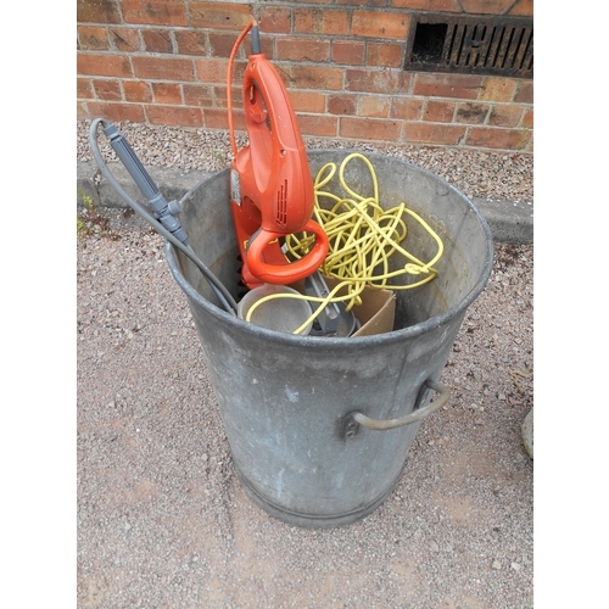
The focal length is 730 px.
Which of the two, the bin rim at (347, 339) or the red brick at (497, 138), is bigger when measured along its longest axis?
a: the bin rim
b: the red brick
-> a
